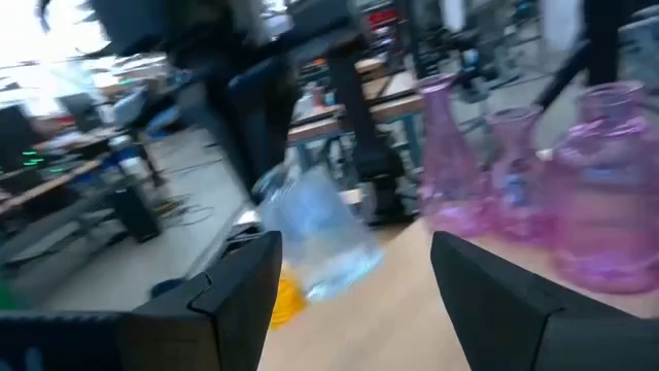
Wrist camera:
Prompt: Where in the image do you see any pink vases, and how far from the camera (in centimetres)?
Response: (607, 196), 19 cm

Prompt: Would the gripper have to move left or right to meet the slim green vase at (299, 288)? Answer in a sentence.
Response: No slim green vase in view, so I can't say.

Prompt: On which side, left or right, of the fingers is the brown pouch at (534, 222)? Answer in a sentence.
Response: I don't see any brown pouch in this image.

